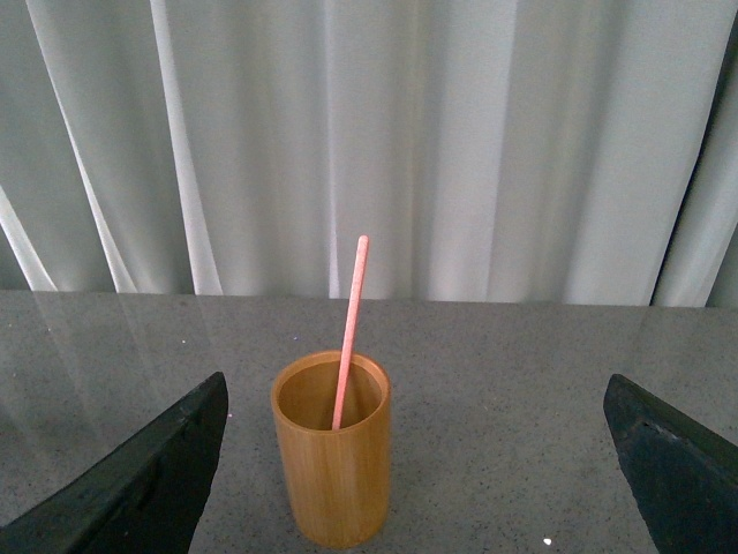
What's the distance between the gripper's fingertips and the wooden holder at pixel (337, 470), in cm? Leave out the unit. 22.4
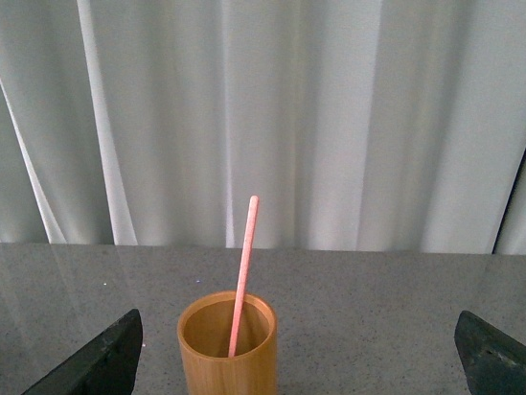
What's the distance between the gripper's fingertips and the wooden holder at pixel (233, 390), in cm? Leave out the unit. 22.4
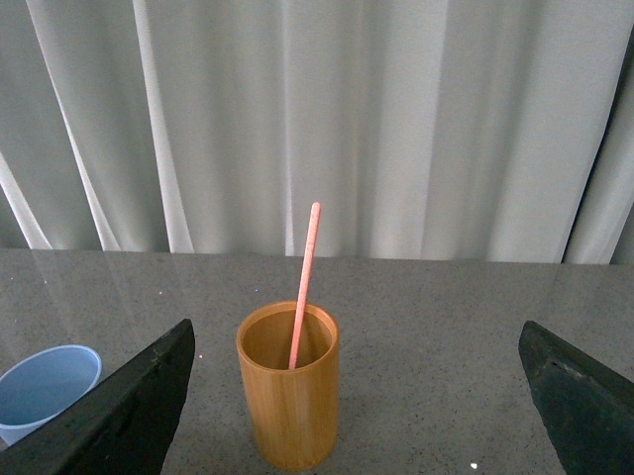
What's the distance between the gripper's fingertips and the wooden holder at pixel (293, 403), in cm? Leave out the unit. 22.4
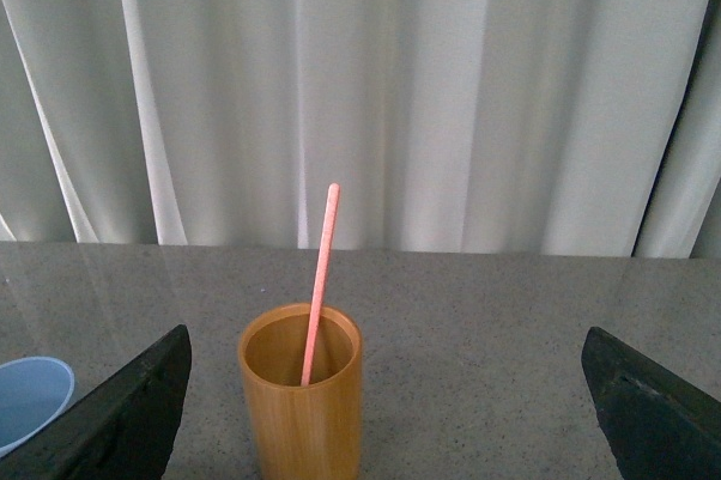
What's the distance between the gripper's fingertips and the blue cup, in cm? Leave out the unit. 36.1
